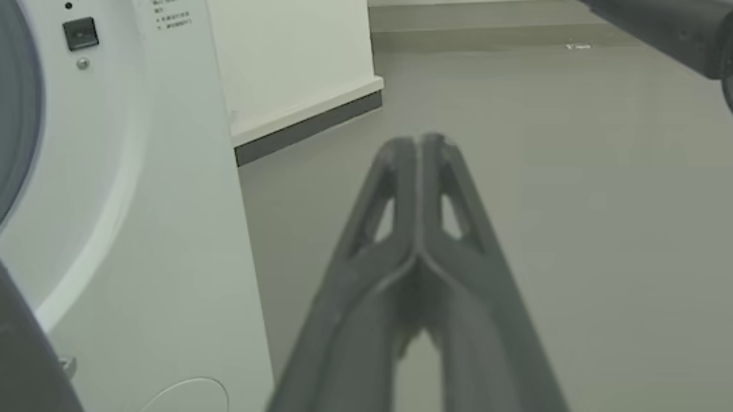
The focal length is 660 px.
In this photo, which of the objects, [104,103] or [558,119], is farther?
[558,119]

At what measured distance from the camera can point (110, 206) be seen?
1.844ft

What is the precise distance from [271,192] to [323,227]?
0.16 meters

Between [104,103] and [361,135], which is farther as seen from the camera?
[361,135]

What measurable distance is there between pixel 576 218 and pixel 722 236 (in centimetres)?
22.3

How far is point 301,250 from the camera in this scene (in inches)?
41.54

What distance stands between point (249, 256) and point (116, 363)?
5.61 inches

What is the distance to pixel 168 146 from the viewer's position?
0.56 metres

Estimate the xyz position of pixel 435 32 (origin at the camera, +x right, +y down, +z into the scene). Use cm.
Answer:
(20.0, -51.2, 188.9)

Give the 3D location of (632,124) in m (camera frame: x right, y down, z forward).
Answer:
(0.544, -0.165, 1.298)

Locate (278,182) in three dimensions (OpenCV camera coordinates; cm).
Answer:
(-16.3, -4.7, 124.4)

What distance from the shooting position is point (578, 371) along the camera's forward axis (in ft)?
2.63

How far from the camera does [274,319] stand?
92.5cm

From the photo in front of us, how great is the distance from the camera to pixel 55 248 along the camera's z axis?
55.2 cm

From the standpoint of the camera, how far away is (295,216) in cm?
113.6

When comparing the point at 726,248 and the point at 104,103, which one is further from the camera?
the point at 726,248

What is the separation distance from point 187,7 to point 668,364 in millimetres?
670

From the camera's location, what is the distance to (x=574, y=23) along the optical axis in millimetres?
1799

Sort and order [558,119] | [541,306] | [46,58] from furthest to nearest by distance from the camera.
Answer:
[558,119], [541,306], [46,58]

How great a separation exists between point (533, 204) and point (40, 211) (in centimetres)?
78.1

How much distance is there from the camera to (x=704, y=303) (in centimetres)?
86.2

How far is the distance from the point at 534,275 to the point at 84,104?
65.3 cm

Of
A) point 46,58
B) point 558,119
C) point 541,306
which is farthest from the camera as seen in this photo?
point 558,119
